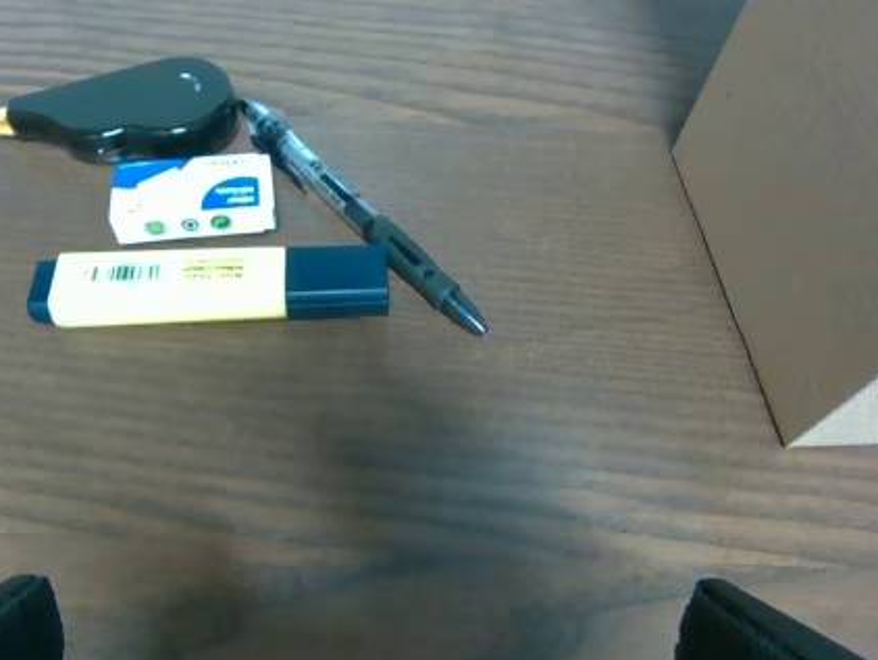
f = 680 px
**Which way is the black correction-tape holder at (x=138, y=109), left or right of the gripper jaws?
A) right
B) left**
B)

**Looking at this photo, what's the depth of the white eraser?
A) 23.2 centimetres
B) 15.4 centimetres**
A)

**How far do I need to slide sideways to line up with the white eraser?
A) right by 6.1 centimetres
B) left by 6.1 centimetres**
B)

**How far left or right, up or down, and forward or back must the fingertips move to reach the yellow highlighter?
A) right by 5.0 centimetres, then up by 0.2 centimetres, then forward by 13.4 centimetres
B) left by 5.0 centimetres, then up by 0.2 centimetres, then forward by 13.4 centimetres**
B)

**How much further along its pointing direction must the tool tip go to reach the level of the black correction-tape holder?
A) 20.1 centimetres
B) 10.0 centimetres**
A)

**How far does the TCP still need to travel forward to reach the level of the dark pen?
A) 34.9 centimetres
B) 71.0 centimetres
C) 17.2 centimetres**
C)

